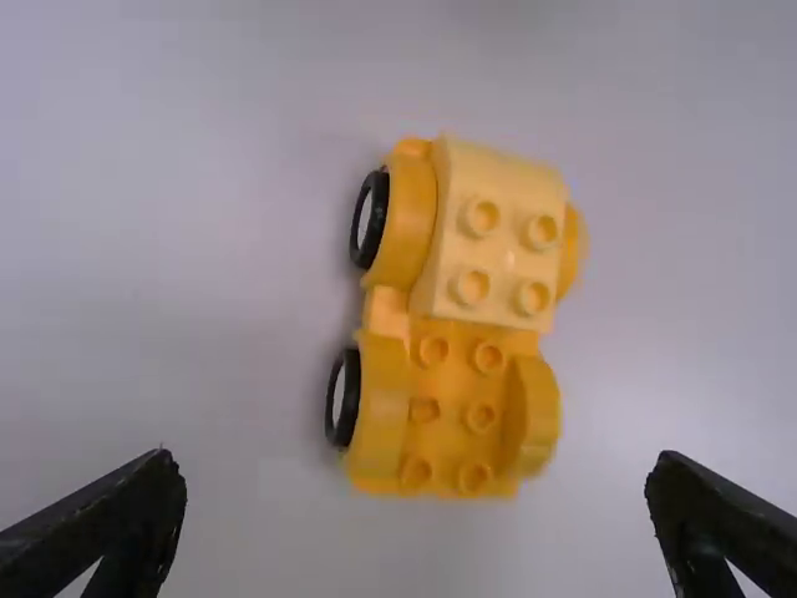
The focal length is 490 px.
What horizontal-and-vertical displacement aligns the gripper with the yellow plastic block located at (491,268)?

Needs 0.8 inches right and 1.1 inches up to point at the yellow plastic block located at (491,268).

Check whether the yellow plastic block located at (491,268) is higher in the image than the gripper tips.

Yes.

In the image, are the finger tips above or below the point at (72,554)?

The finger tips appear above the point at (72,554) in the image.

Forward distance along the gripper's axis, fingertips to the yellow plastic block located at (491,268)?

1.7 inches ahead.

